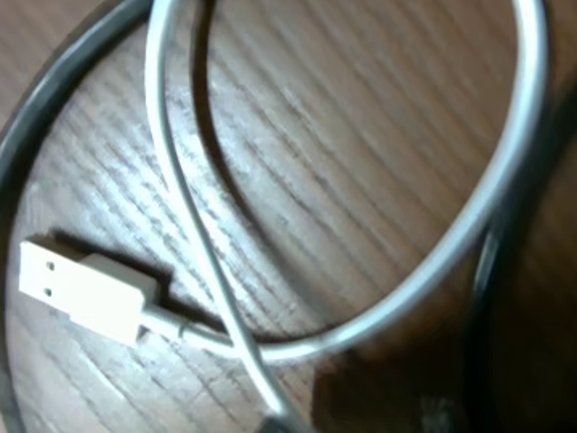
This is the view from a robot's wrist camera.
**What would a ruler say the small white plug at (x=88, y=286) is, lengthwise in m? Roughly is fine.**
0.03 m

